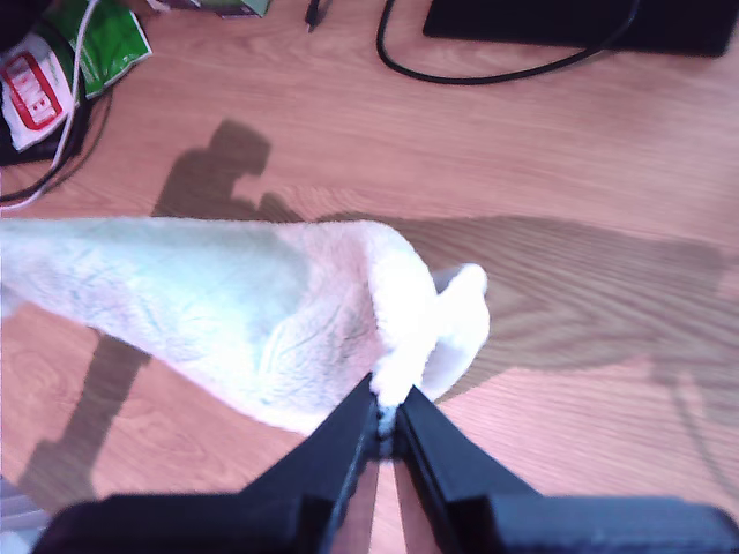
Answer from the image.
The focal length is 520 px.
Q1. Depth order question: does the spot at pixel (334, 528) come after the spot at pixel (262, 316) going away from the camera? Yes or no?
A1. No

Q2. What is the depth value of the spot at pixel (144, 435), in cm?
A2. Approx. 42.3 cm

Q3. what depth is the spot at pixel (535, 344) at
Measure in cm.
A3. Approx. 29.3 cm

